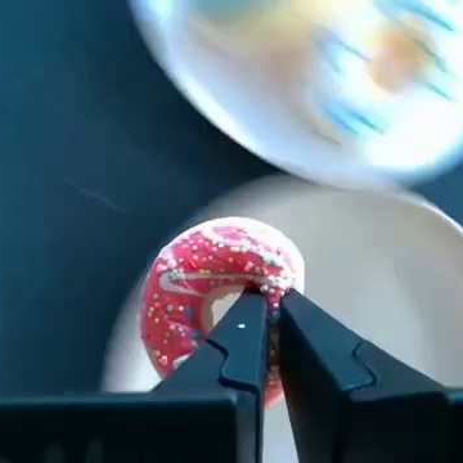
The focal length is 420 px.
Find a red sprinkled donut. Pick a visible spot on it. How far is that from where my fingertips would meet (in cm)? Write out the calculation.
Where the fingertips would meet: pixel (276, 303), depth: about 10.9 cm
Red sprinkled donut: pixel (215, 292), depth: about 10.5 cm
Forward = object depth - fingertip depth = 10.5 - 10.9 = -0.4 cm
Right of the fingertips: about -1.6 cm
Down from the fingertips: about -0.3 cm
Distance = sqrt(forward^2 + right^2 + down^2) = sqrt((-0.4)^2 + (-1.6)^2 + (-0.3)^2) = 1.7 cm
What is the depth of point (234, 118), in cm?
18.9
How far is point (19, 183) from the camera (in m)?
0.182
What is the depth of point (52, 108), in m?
0.187
